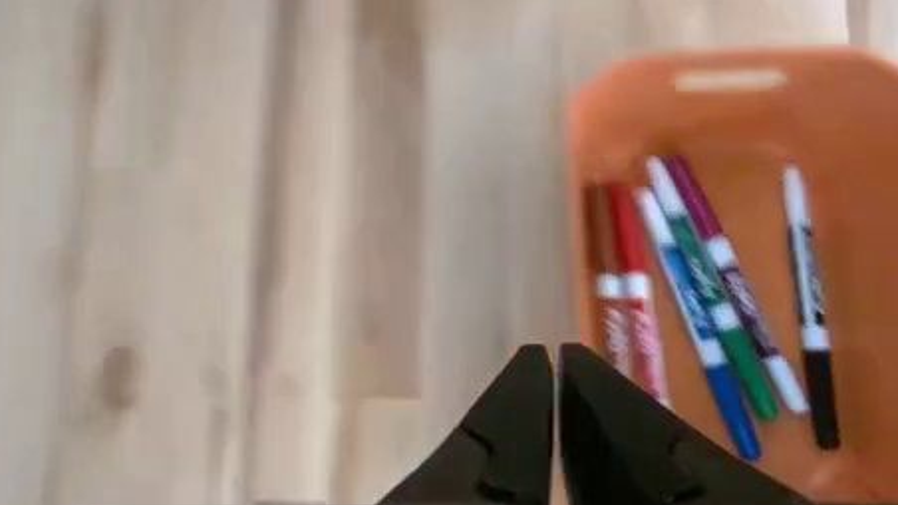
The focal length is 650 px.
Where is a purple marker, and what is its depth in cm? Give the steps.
Location: (708, 225)
Edges: (673, 157), (799, 412)
Apparent size = √((799 − 673)² + (412 − 157)²) = 284 px
True size ≈ 13.5 cm
Depth = focal length × true size / apparent size = 650 × 13.5 / 284 = 30.9 cm
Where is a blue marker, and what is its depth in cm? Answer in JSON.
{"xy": [672, 259], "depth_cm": 31.3}
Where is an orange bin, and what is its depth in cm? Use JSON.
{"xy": [755, 110], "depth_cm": 29.5}
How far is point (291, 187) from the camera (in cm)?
33.3
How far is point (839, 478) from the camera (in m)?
0.29
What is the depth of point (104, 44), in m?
0.35
